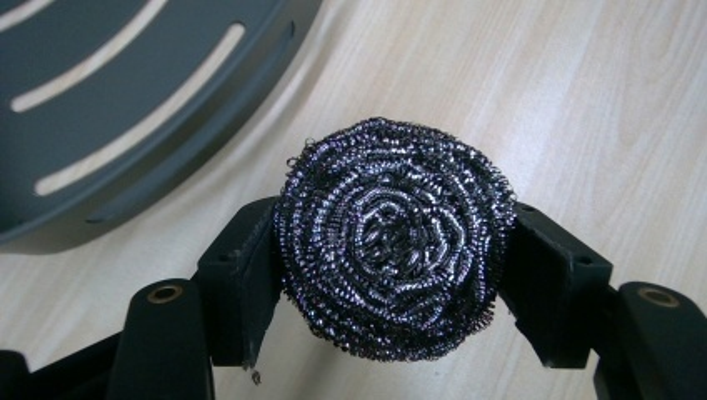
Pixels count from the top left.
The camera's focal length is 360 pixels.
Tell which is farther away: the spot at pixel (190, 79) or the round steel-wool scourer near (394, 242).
The spot at pixel (190, 79).

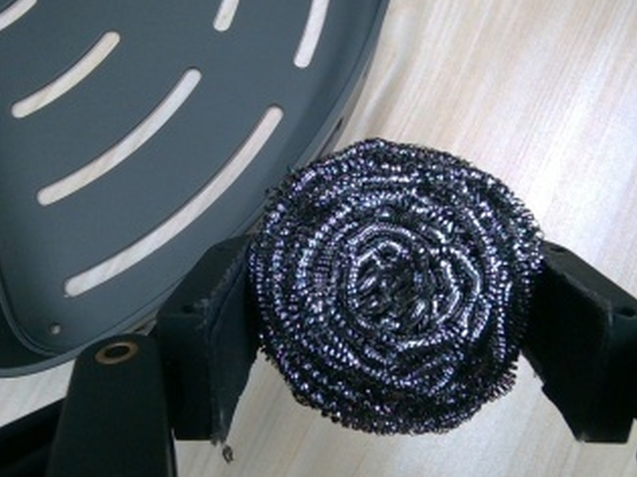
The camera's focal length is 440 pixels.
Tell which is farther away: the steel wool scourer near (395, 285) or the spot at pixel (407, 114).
The spot at pixel (407, 114).

